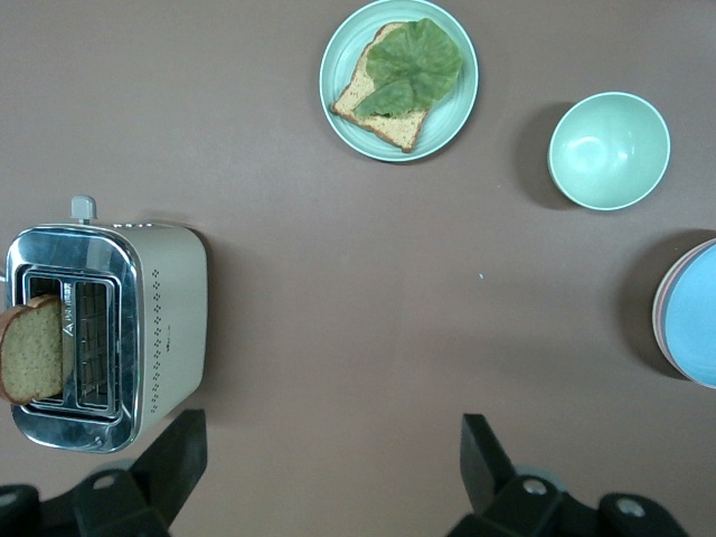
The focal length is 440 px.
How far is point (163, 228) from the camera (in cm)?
54.6
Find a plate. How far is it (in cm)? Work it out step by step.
Location: (354, 34)
Opposite edges: (319, 81), (477, 81)
Size in the image = 477 - 319 = 158 px
Real size: about 19.8 cm
Distance = focal length * real size / size in the image = 440 * 19.8 / 158 = 55.1 cm
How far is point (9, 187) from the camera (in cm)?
62.5
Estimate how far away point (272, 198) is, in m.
0.594
